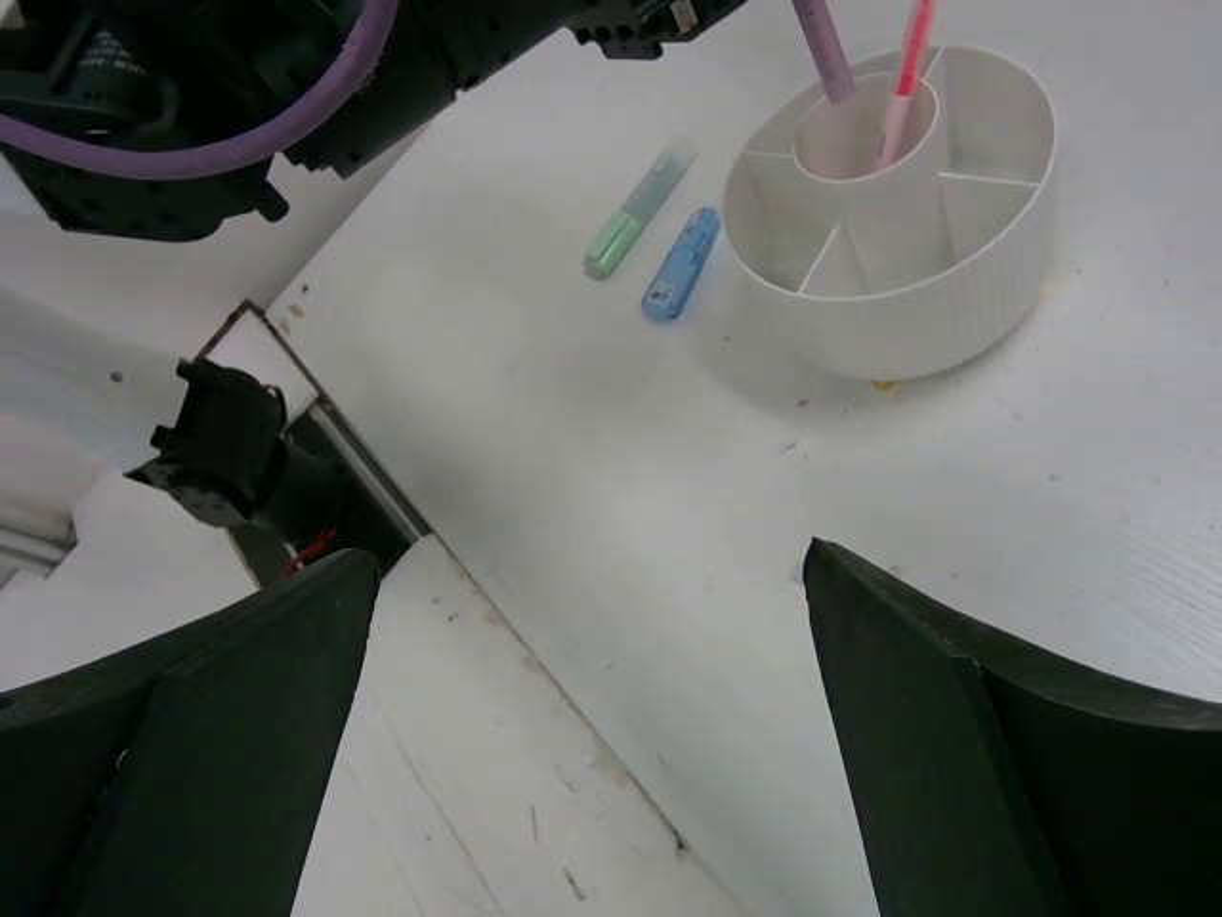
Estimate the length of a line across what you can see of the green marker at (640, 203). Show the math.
Actual size ≈ 12.2 cm
Opposite edges: (589, 275), (686, 140)
Apparent size = √((686 - 589)² + (275 - 140)²) = 166 px
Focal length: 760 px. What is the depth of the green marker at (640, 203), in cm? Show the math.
Distance = focal length × actual size / apparent size = 760 × 12.2 / 166 = 55.9 cm
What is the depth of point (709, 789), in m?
0.35
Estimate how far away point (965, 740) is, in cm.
8.1
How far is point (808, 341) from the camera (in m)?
0.36
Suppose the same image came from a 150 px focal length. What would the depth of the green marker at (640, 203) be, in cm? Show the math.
Distance = focal length × actual size / apparent size = 150 × 12.2 / 166 = 11.0 cm
